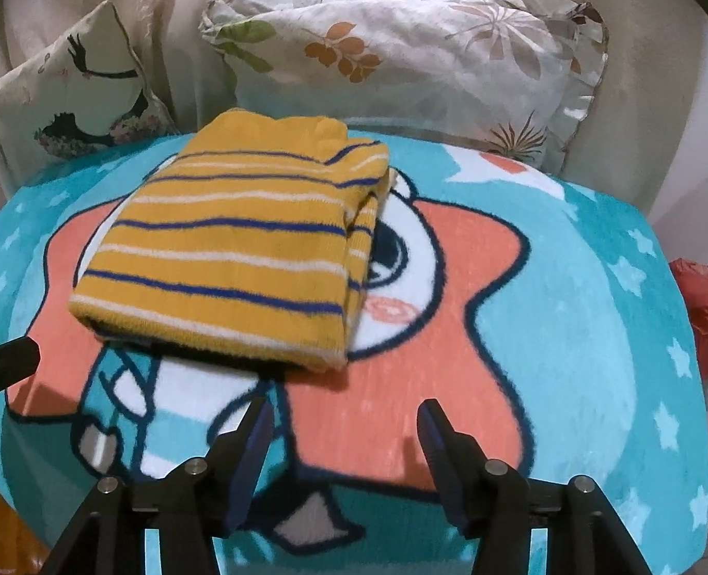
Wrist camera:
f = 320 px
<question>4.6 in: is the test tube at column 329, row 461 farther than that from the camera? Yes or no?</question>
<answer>not in view</answer>
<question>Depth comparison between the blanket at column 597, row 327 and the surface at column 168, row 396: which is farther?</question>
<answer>the blanket at column 597, row 327</answer>
